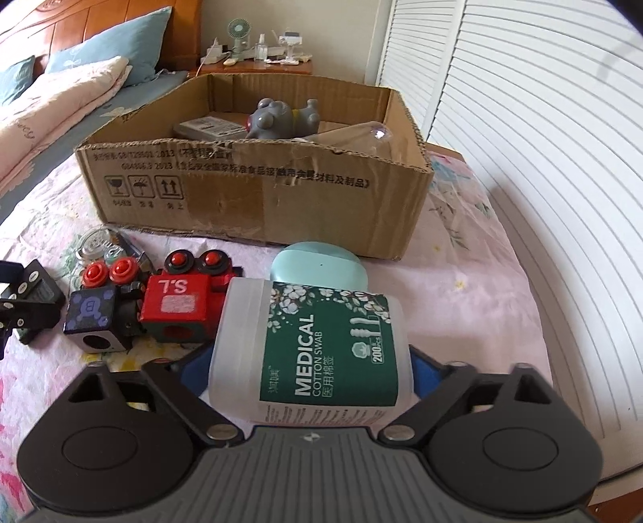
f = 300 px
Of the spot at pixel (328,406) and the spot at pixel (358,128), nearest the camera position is the spot at pixel (328,406).
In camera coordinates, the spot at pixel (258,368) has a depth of eleven centimetres.
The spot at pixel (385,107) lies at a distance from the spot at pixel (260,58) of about one hundred two centimetres.
